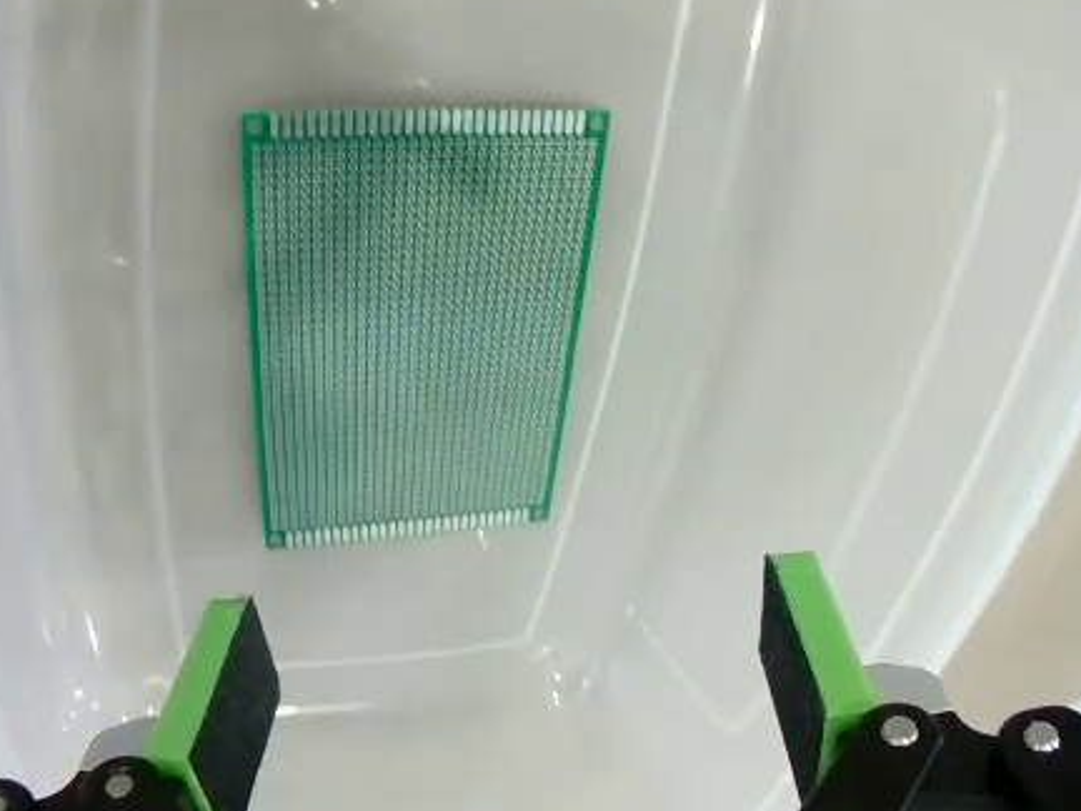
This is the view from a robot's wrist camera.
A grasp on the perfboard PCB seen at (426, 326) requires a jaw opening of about 81 mm.
